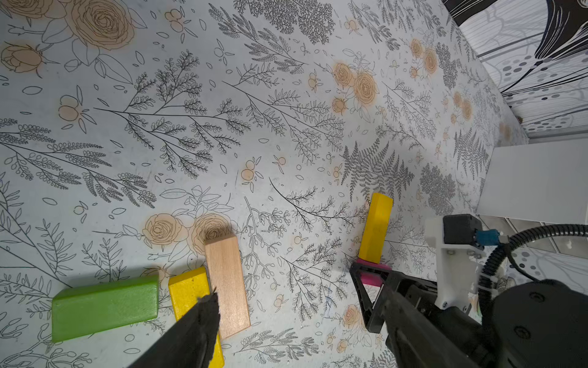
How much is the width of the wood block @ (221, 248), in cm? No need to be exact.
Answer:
Roughly 3 cm.
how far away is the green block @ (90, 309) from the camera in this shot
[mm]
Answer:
Somewhere near 154 mm.
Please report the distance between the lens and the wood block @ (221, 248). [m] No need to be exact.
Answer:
It's 0.19 m away.
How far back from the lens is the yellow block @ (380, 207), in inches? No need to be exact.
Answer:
12 in, roughly.
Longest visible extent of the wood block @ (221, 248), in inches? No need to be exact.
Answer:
I'd say 4 in.
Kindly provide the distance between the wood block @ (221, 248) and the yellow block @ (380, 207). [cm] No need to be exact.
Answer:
About 22 cm.
